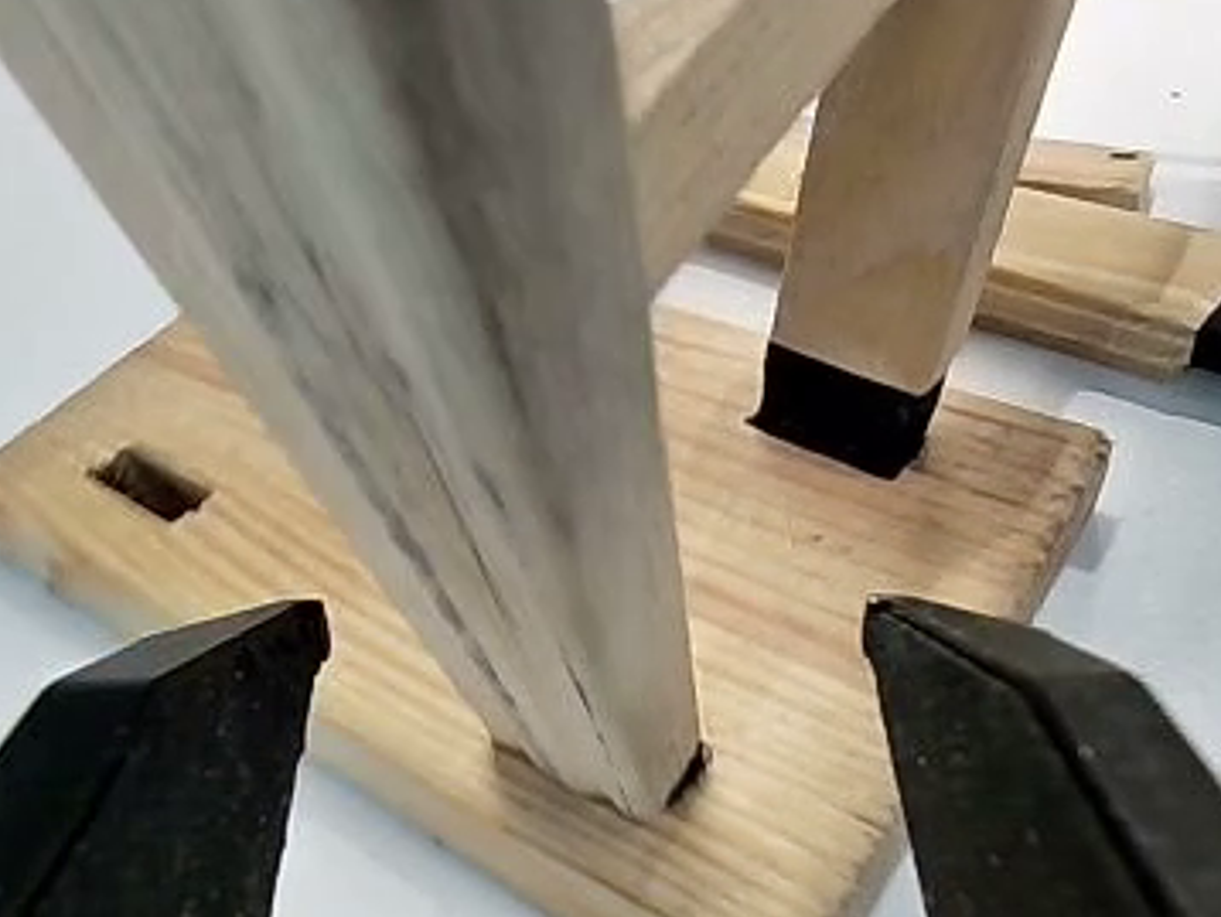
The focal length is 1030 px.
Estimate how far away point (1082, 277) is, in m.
0.25
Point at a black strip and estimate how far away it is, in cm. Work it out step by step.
Pixel: (830, 410)
Opposite edges: (766, 395), (925, 434)
Size in pixels = √((925 − 766)² + (434 − 395)²) = 164 px
Physical size ≈ 3.4 cm
Depth = focal length × physical size / size in pixels = 1030 × 3.4 / 164 = 21.4 cm
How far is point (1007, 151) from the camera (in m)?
0.17
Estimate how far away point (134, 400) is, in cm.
26.2
